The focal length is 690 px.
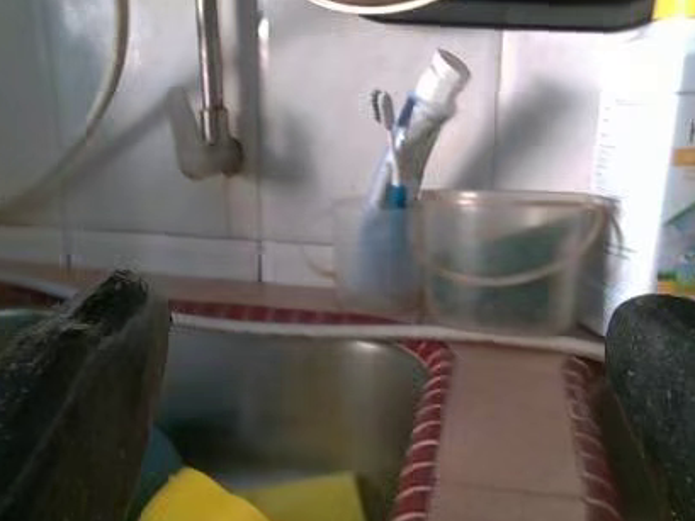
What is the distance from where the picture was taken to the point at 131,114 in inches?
22.63

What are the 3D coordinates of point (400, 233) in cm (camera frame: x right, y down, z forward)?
(3.7, -1.9, 48.4)

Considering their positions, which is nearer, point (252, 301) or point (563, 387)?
point (563, 387)

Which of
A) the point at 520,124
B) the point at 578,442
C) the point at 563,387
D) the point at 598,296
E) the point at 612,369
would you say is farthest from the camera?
the point at 520,124

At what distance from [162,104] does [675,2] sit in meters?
0.382

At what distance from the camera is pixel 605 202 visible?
1.456 ft

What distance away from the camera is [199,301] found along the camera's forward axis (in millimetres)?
536

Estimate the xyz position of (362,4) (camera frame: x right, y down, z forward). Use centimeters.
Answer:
(1.0, -17.7, 47.4)

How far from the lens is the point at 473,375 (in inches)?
15.75

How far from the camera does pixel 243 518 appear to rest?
1.137 feet

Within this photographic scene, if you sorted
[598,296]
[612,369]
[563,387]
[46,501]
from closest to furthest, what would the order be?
1. [46,501]
2. [612,369]
3. [563,387]
4. [598,296]

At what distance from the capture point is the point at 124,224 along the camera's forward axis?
0.600 metres

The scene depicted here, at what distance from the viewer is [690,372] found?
0.080 metres

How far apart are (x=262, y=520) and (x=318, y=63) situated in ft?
1.120

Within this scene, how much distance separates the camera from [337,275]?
51.4 cm

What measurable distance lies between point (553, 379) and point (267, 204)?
27.8 cm

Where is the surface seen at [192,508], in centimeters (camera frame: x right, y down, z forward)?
(-8.4, 13.5, 36.6)

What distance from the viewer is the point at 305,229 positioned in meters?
0.567

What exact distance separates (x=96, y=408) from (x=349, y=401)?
424mm

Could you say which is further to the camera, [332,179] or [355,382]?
[332,179]

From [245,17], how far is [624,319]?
1.629 feet

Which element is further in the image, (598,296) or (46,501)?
(598,296)
